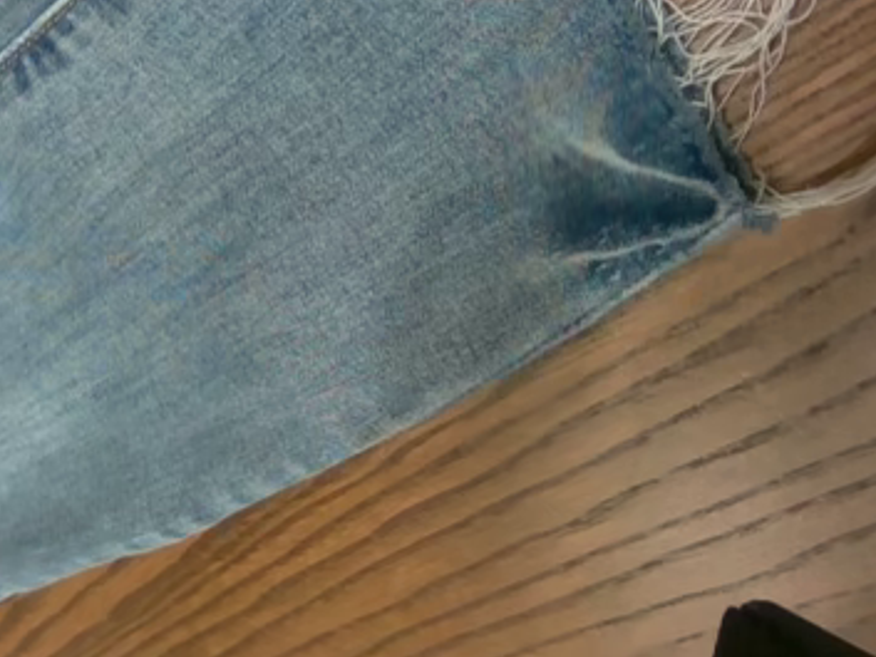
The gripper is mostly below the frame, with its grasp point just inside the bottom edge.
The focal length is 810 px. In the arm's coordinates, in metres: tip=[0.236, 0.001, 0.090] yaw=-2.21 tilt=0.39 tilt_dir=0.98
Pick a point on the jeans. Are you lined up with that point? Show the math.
Jeans: pixel (299, 154)
Going straight down, the gripper lands at: (514, 322)
Offset right in the picture ≈ -0.053 m
Offset up in the picture ≈ 0.033 m
Picture right, in the arm's axes = (cos(yaw), sin(yaw)) = (cos(-2.21), sin(-2.21)) = (-0.597, -0.803)
Picture up, in the arm's axes = (-sin(yaw), cos(yaw)) = (0.803, -0.597)
Move = offset right * picture right + offset up * picture up = -0.053 * (-0.597, -0.803) + 0.033 * (0.803, -0.597) = (0.058, 0.023) m
New position = tip + move = (0.236, 0.001) + (0.058, 0.023) = (0.294, 0.024) m
Length of the move = sqrt(0.058^2 + 0.023^2) = 0.062 m
Lined up (within 0.02 m)? 0.062 >= 0.02, so no
